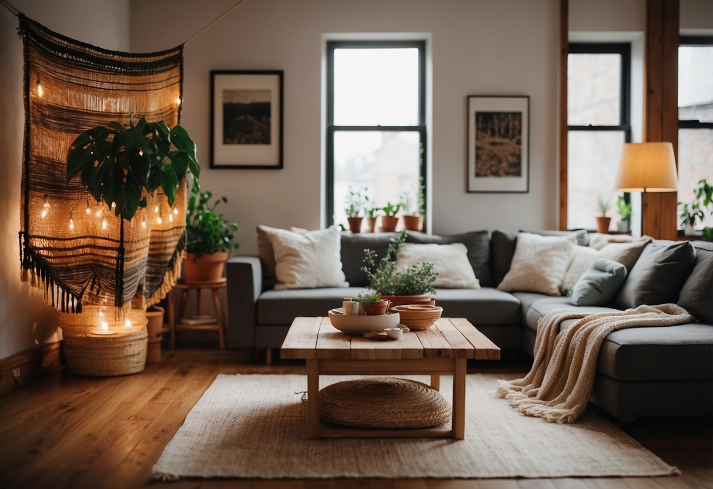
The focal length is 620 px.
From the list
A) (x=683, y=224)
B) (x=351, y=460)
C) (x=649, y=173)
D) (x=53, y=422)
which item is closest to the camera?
(x=351, y=460)

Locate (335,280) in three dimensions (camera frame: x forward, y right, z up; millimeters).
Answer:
(4219, -144, -243)

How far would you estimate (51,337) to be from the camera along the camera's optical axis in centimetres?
372

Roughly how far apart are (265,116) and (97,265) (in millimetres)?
1955

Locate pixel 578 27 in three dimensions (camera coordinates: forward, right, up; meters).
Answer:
(4.79, 1.72, 1.68)

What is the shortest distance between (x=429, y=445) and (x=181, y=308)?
8.58 ft

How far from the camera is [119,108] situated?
3594 mm

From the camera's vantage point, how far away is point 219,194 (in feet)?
15.8

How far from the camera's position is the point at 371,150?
5.08 metres

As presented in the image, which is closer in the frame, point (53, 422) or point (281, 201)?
point (53, 422)

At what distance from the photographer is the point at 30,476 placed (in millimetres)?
2113

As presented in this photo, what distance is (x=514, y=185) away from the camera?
4832 millimetres

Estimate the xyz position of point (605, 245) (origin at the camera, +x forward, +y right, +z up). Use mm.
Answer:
(4180, 1681, -6)

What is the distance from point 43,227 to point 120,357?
0.85 meters

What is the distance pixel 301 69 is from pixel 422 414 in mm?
3104

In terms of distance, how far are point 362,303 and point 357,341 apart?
25 centimetres

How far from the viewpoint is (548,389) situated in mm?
2967

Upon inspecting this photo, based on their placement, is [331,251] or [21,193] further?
[331,251]

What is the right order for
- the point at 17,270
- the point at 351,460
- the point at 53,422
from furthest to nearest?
1. the point at 17,270
2. the point at 53,422
3. the point at 351,460

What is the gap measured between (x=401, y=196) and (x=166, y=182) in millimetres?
2174

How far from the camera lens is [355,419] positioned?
2.58 m

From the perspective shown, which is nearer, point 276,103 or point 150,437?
point 150,437

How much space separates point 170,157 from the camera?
11.3 ft
